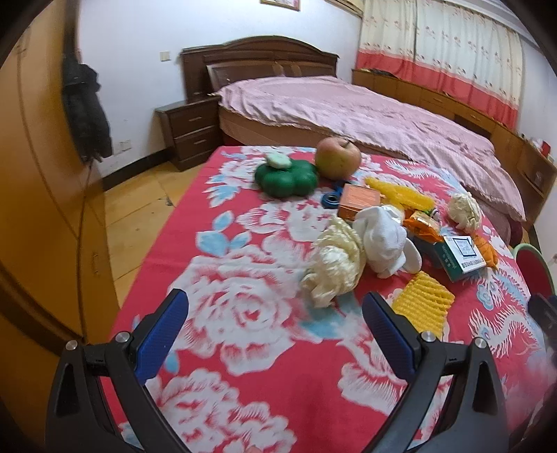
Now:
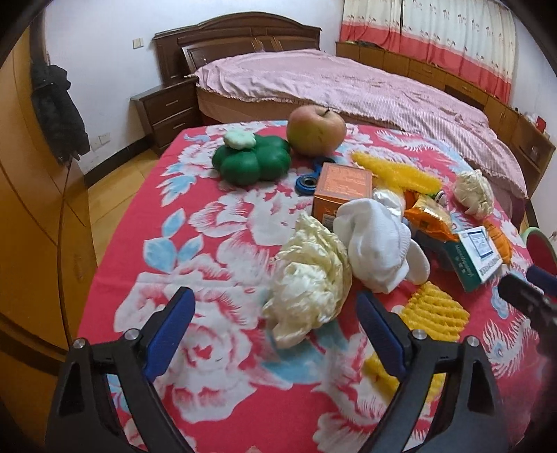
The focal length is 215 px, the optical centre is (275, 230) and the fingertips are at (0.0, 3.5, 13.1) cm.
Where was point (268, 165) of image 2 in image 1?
[301, 183]
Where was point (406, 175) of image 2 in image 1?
[407, 196]
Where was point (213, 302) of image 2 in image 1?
[261, 279]
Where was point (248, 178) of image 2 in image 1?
[284, 192]
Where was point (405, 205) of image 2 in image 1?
[404, 217]
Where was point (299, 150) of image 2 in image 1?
[324, 173]
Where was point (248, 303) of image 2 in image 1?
[288, 280]
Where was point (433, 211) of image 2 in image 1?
[424, 220]
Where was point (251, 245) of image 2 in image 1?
[290, 240]
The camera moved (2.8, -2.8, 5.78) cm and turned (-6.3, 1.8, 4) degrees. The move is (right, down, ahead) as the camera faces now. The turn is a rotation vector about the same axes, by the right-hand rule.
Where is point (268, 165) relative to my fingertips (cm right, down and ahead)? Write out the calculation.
Same point in image 1: (301, 183)
Lens distortion: small
Without the rotation = (301, 183) rotated by (6.3, -1.8, -4) degrees = (291, 156)
Shift in x = 291 - 268 = 23 px
Pixels from centre = 291 - 275 = 16 px
Depth = (focal length * move right - pixels from centre * move ahead) / shift = (215 * 2.8 - 16 * 5.78) / 23 = (602 - 92.48) / 23 = 509.52 / 23 = 22.2 cm
Right of the camera ~ -0.7 cm
Down from the camera ~ -7.0 cm
From the fingertips = (right, down, depth) - fingertips = (-0.7, -7.0, 22.2) - (0.0, 3.5, 13.1) = (-0.7, -10.5, 9.1) cm
Between the fingers? no
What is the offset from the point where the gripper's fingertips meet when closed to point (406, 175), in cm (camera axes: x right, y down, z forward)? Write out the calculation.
Same point in image 1: (407, 196)
Lens distortion: too large to triangulate
Depth by eye ~ 17.5 cm
Right of the camera ~ 12.6 cm
Down from the camera ~ -5.4 cm
From the fingertips = (right, down, depth) - fingertips = (12.6, -5.4, 17.5) - (0.0, 3.5, 13.1) = (12.6, -8.9, 4.4) cm
Between the fingers? no
